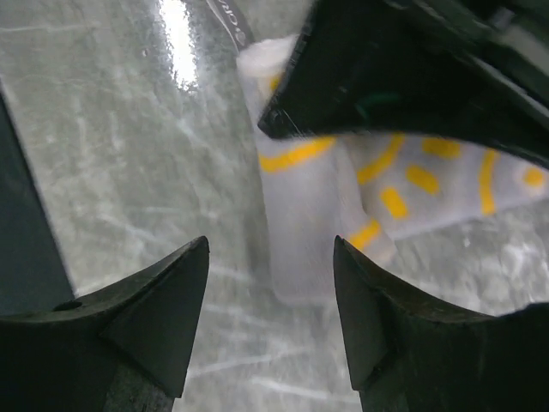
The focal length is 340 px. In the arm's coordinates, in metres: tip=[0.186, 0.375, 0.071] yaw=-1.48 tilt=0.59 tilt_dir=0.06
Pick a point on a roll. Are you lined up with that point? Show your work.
Roll: pixel (300, 215)
Spot straight below the gripper: (270, 220)
Offset right in the picture ≈ 0.015 m
Offset up in the picture ≈ 0.005 m
Picture right, in the arm's axes = (cos(yaw), sin(yaw)) = (cos(-1.48), sin(-1.48)) = (0.091, -0.996)
Picture up, in the arm's axes = (-sin(yaw), cos(yaw)) = (0.996, 0.091)
Move = offset right · picture right + offset up · picture up = 0.015 · (0.091, -0.996) + 0.005 · (0.996, 0.091) = (0.006, -0.014) m
Goal = tip + move = (0.186, 0.375) + (0.006, -0.014) = (0.192, 0.361) m
Distance to move = √(0.006² + (-0.014)²) = 0.015 m
Lined up (within 0.02 m)? 0.015 < 0.02, so yes
